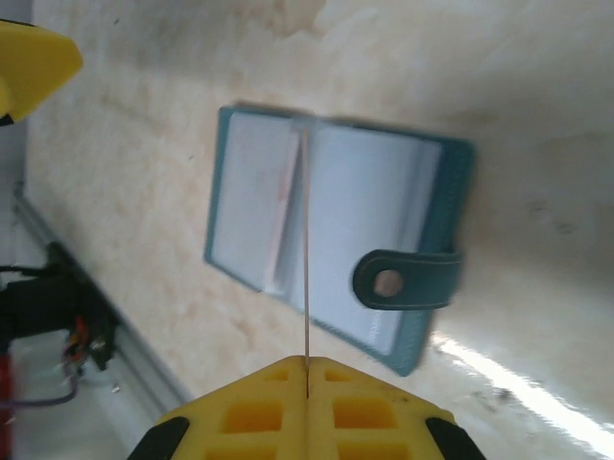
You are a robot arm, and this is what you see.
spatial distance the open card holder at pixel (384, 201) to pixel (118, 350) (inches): 13.3
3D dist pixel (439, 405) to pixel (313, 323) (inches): 2.9
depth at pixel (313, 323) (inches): 8.1
